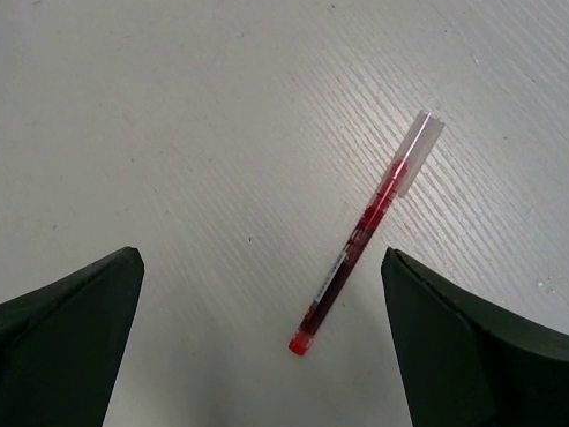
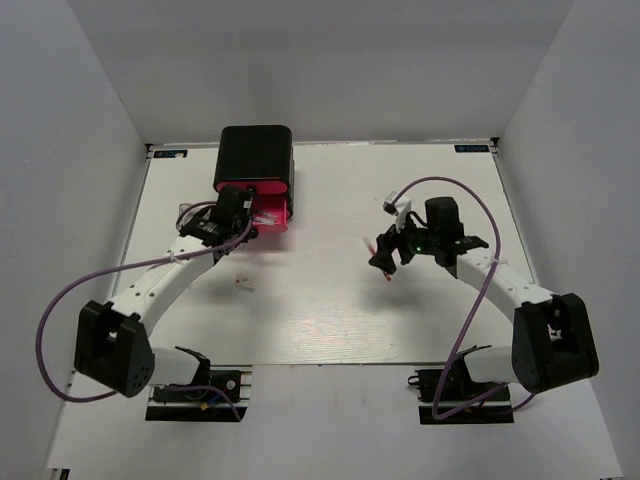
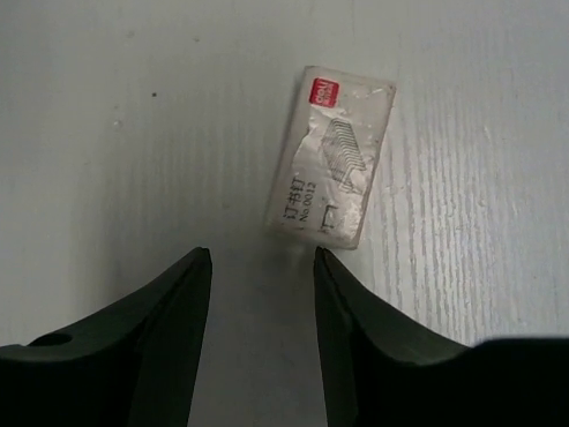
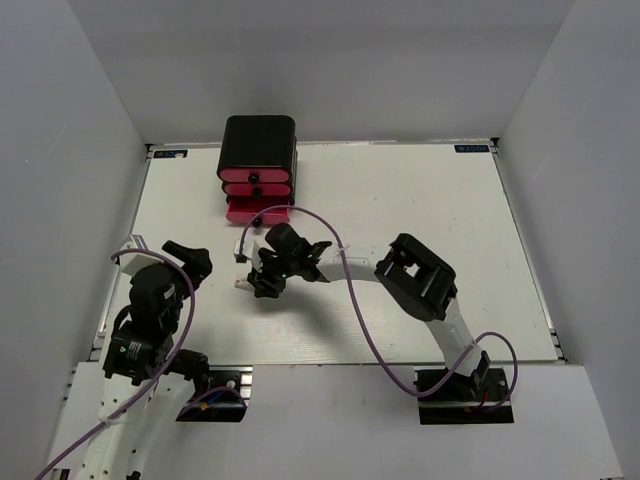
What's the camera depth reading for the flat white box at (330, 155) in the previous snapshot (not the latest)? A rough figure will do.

0.14 m

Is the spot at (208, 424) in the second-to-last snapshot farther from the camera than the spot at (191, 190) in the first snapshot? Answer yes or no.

no

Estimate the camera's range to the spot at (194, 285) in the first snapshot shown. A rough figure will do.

0.25 m

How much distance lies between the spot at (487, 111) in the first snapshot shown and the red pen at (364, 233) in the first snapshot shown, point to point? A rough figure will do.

0.09 m

